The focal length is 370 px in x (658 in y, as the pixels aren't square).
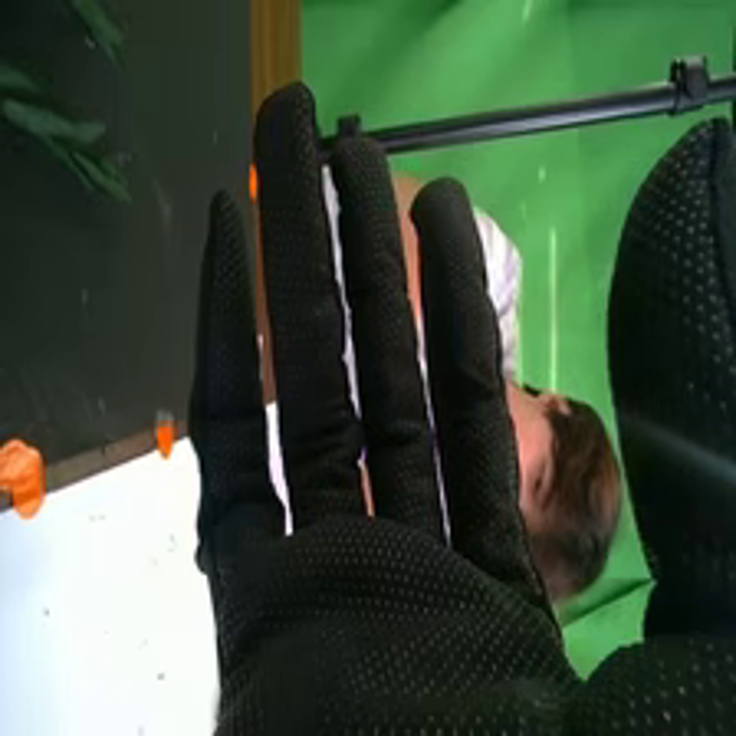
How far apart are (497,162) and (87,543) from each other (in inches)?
49.46

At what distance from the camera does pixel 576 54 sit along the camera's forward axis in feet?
3.630

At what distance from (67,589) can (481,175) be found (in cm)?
124.9

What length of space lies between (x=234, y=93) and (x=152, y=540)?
21.7cm

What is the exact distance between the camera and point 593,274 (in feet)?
4.023

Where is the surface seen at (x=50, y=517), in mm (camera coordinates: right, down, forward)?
(-145, 39, 166)

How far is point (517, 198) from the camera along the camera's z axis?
1238 millimetres

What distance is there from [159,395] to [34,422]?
7.2 cm

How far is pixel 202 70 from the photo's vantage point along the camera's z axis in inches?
10.96

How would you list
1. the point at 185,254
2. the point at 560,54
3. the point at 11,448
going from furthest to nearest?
the point at 560,54
the point at 185,254
the point at 11,448

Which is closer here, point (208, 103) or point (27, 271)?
point (27, 271)

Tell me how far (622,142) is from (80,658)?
1483 millimetres

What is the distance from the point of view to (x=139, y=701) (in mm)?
210

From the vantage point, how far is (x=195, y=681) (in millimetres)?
255

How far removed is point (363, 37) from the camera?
39.79 inches

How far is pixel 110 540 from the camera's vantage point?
194 mm

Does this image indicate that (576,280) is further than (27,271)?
Yes

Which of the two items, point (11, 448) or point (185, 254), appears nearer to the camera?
point (11, 448)

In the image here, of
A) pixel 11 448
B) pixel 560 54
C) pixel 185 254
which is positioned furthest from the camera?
pixel 560 54

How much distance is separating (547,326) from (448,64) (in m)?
0.585

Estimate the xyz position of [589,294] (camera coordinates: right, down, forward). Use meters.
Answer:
(0.726, -0.133, 1.228)

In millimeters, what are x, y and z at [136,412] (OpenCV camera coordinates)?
(-136, 15, 213)

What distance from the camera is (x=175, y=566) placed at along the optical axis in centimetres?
23.9
